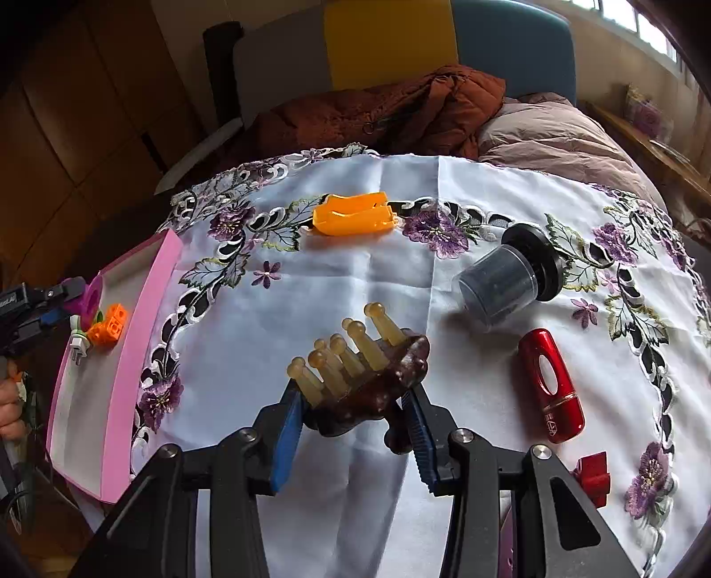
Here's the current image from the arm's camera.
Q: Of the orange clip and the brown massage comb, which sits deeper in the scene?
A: the orange clip
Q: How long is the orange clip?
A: 0.069 m
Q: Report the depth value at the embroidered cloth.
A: 0.211 m
